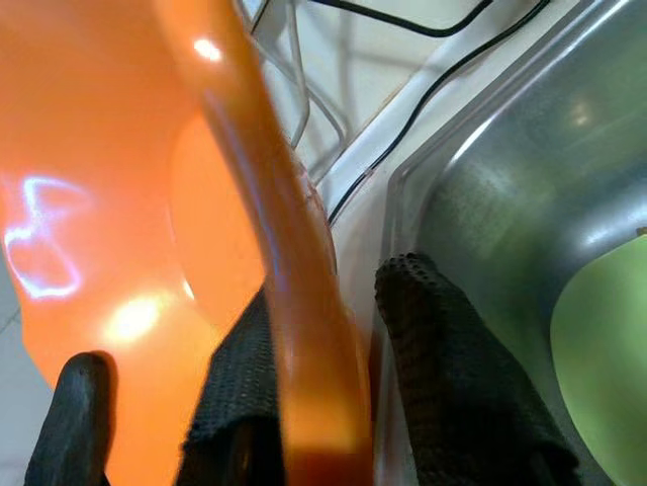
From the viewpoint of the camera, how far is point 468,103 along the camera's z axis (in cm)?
34.6

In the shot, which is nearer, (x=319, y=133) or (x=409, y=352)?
(x=409, y=352)

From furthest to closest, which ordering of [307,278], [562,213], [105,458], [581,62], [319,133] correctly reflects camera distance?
[319,133] > [562,213] > [581,62] > [105,458] > [307,278]

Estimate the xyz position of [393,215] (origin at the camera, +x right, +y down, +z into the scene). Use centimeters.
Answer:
(6.6, -2.0, 37.3)

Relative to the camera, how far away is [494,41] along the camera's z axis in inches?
13.79

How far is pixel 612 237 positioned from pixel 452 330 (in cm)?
34.8

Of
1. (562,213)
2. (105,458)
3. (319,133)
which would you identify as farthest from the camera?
(319,133)

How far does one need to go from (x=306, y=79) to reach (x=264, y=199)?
40.2cm

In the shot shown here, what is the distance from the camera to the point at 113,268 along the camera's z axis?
0.611 ft

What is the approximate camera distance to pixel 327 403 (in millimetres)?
55

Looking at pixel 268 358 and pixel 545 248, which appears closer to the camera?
pixel 268 358

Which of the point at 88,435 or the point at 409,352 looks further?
the point at 88,435

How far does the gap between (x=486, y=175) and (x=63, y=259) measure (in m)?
0.305

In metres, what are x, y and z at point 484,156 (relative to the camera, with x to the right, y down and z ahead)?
(0.134, -0.066, 0.331)

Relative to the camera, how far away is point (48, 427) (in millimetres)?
163

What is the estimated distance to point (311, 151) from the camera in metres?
0.492

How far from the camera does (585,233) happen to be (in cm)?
34.6

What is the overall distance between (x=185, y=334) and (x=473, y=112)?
283 mm

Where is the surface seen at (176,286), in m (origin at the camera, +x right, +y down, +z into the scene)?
(-0.066, 0.022, 0.182)

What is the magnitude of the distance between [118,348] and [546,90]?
12.69 inches

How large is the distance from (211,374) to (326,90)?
0.414 metres

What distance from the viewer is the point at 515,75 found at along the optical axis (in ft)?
1.000

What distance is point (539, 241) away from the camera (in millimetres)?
353
